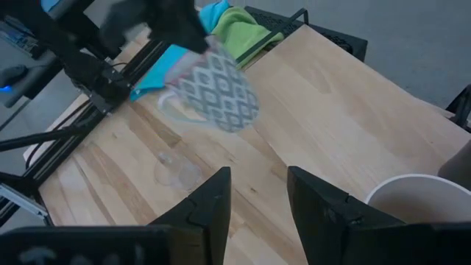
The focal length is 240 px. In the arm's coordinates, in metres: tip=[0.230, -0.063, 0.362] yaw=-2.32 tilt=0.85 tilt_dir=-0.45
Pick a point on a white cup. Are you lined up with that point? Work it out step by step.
White cup: pixel (421, 198)
Spot straight below the gripper: (300, 222)
Offset right in the image ≈ 0.108 m
Offset up in the image ≈ 0.007 m
Image right, in the arm's axes = (cos(yaw), sin(yaw)) = (cos(-2.32), sin(-2.32)) = (-0.681, -0.732)
Image up, in the arm's axes = (-sin(yaw), cos(yaw)) = (0.732, -0.681)
Move = offset right × image right + offset up × image up = 0.108 × (-0.681, -0.732) + 0.007 × (0.732, -0.681) = (-0.068, -0.084) m
Target = tip + move = (0.230, -0.063) + (-0.068, -0.084) = (0.162, -0.147) m
Distance to move = √((-0.068)² + (-0.084)²) = 0.108 m
Lined up (within 0.02 m)? 0.108 ≥ 0.02, so no
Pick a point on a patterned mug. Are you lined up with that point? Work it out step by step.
Patterned mug: pixel (207, 81)
Spot straight below the gripper: (300, 222)
Offset right in the image ≈ -0.069 m
Offset up in the image ≈ 0.126 m
Image right, in the arm's axes = (cos(yaw), sin(yaw)) = (cos(-2.32), sin(-2.32)) = (-0.681, -0.732)
Image up, in the arm's axes = (-sin(yaw), cos(yaw)) = (0.732, -0.681)
Move = offset right × image right + offset up × image up = -0.069 × (-0.681, -0.732) + 0.126 × (0.732, -0.681) = (0.139, -0.035) m
Target = tip + move = (0.230, -0.063) + (0.139, -0.035) = (0.369, -0.098) m
Distance to move = √(0.139² + (-0.035)²) = 0.143 m
Lined up (within 0.02 m)? 0.143 ≥ 0.02, so no
